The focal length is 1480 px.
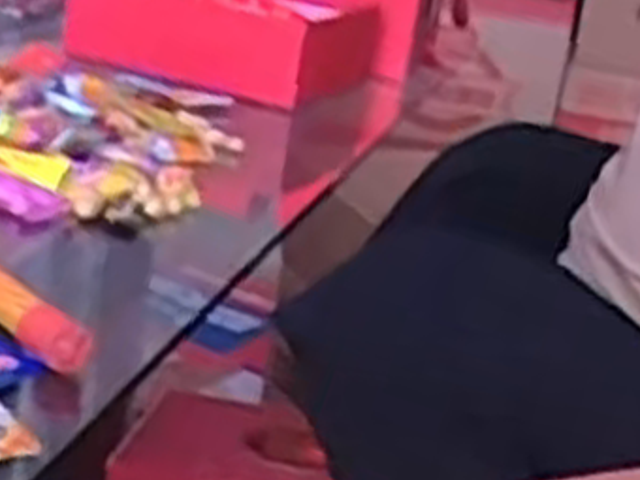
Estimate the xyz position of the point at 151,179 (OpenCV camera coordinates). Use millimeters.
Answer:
(-122, -44, 1065)

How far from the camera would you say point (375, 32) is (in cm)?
160.6

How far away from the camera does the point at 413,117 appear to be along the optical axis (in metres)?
2.831

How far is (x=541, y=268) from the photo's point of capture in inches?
35.71

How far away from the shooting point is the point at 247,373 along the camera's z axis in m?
1.866

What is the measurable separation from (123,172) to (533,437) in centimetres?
34.7

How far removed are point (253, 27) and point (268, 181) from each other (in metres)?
0.159

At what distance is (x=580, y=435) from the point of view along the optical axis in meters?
0.904

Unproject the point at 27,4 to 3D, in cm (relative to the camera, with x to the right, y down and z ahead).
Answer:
(-32.3, -26.0, 161.6)

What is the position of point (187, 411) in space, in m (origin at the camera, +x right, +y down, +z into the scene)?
(-0.111, 0.143, 1.226)

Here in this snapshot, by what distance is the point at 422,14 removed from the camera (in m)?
1.691

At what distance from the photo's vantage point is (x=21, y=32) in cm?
163.4

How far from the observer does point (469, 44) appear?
2.635m

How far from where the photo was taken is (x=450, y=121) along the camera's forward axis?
283.4 cm

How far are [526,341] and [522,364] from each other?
0.046ft

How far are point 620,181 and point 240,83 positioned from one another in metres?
0.762
